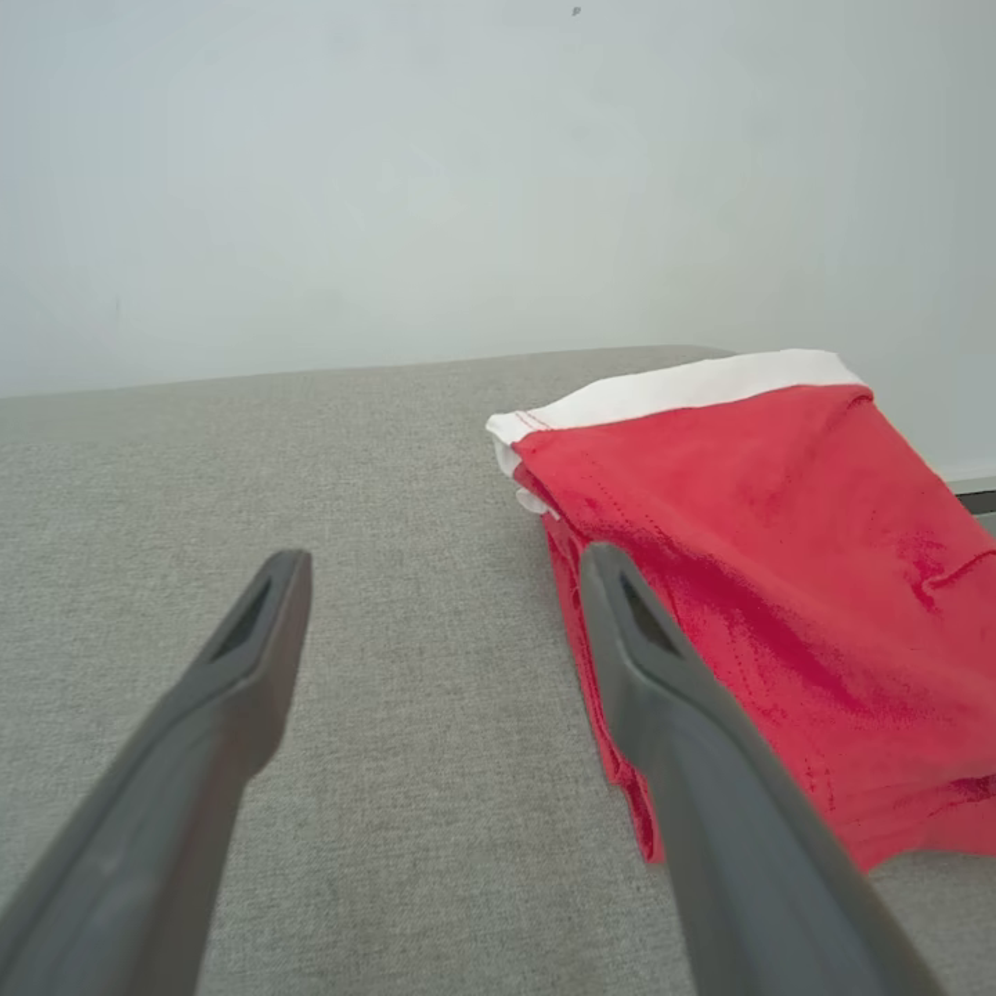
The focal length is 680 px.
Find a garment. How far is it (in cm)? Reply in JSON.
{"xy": [959, 724], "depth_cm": 17.4}
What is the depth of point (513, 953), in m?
0.18
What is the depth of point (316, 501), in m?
0.32
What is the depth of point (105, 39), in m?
0.46
